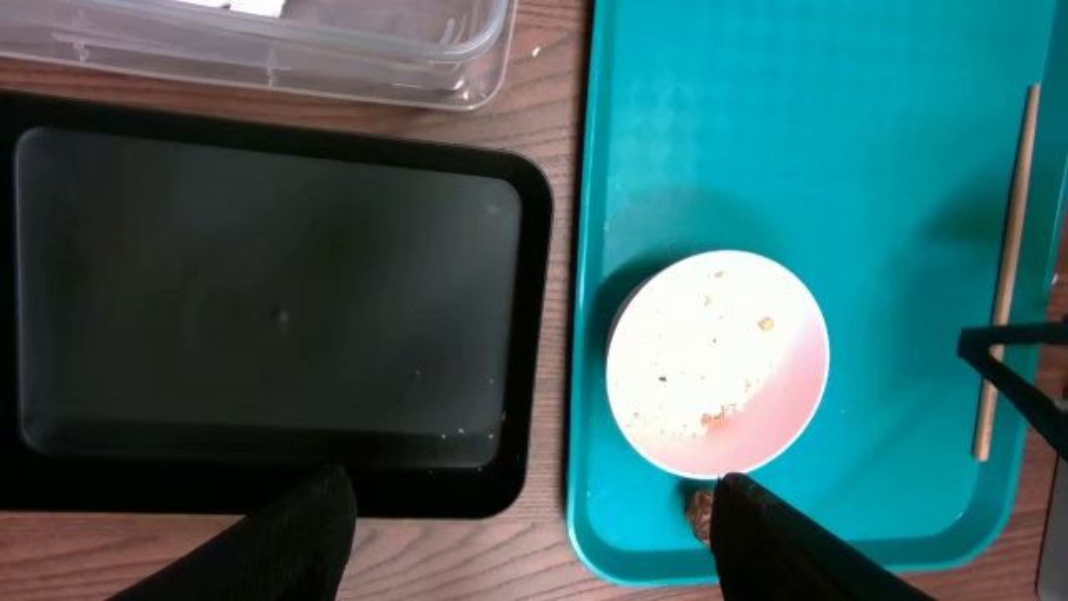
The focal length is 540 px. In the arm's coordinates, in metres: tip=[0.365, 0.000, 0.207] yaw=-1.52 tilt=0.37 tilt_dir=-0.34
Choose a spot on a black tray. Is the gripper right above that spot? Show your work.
Black tray: pixel (276, 281)
Going straight down, the gripper lands at: (478, 317)
Error right in the picture ≈ -0.105 m
Error up in the picture ≈ 0.020 m
Picture right, in the arm's axes = (cos(yaw), sin(yaw)) = (cos(-1.52), sin(-1.52)) = (0.051, -0.999)
Picture up, in the arm's axes = (-sin(yaw), cos(yaw)) = (0.999, 0.051)
Move = error right × picture right + error up × picture up = -0.105 × (0.051, -0.999) + 0.020 × (0.999, 0.051) = (0.015, 0.106) m
New position = tip + move = (0.365, 0.000) + (0.015, 0.106) = (0.380, 0.106) m
Length of the move = √(0.015² + 0.106²) = 0.107 m
Lined up (within 0.02 m)? 0.107 ≥ 0.02, so no
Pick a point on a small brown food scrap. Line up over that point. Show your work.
Small brown food scrap: pixel (698, 506)
Going straight down, the gripper lands at: (478, 317)
Error right in the picture ≈ 0.129 m
Error up in the picture ≈ -0.114 m
Picture right, in the arm's axes = (cos(yaw), sin(yaw)) = (cos(-1.52), sin(-1.52)) = (0.051, -0.999)
Picture up, in the arm's axes = (-sin(yaw), cos(yaw)) = (0.999, 0.051)
Move = error right × picture right + error up × picture up = 0.129 × (0.051, -0.999) + (-0.114) × (0.999, 0.051) = (-0.107, -0.135) m
New position = tip + move = (0.365, 0.000) + (-0.107, -0.135) = (0.258, -0.135) m
Length of the move = √((-0.107)² + (-0.135)²) = 0.172 m
Lined up before moving (within 0.02 m)? 0.172 ≥ 0.02, so no
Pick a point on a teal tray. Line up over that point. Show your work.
Teal tray: pixel (803, 122)
Going straight down, the gripper lands at: (478, 317)
Error right in the picture ≈ 0.188 m
Error up in the picture ≈ 0.113 m
Picture right, in the arm's axes = (cos(yaw), sin(yaw)) = (cos(-1.52), sin(-1.52)) = (0.051, -0.999)
Picture up, in the arm's axes = (-sin(yaw), cos(yaw)) = (0.999, 0.051)
Move = error right × picture right + error up × picture up = 0.188 × (0.051, -0.999) + 0.113 × (0.999, 0.051) = (0.122, -0.182) m
New position = tip + move = (0.365, 0.000) + (0.122, -0.182) = (0.487, -0.182) m
Length of the move = √(0.122² + (-0.182)²) = 0.219 m
Lined up before moving (within 0.02 m)? 0.219 ≥ 0.02, so no
